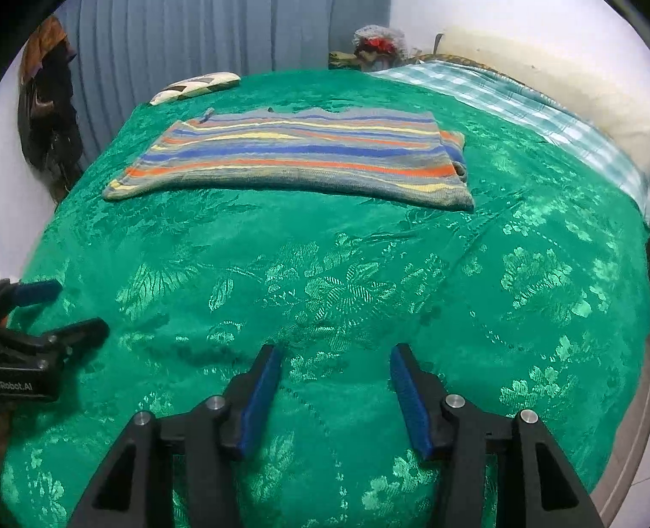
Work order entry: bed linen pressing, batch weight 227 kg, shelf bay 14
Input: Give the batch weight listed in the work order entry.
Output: The batch weight is 227 kg.
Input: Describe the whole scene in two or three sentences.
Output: A bed with a shiny green floral cover fills most of the view, with a folded striped cloth lying on it and a pale checked cloth along the right side. Black gripper jaws with blue pads reach in from the bottom, and part of another gripper shows at the left edge. Behind the bed are a grey-blue ridged surface and white walls, with dark items hanging at the left.
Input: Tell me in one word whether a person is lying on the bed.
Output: No
Input: Taking 62 in as the threshold, is the checked cloth at (521, 107) beyond it from the camera? Answer yes or no.
Output: no
Input: Can you tell how far the point at (328, 267) is from the camera, in inches? Roughly is fine. Digits only.
Output: 5
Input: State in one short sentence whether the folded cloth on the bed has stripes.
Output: Yes, the folded cloth has stripes.
Input: Compute the depth of the point at (197, 87) in camera coordinates. Use inches. Roughly is fine. Digits only.
Output: 30
Input: Check if the point at (520, 194) is closer to camera than the point at (344, 118). Answer yes or no.
Output: yes
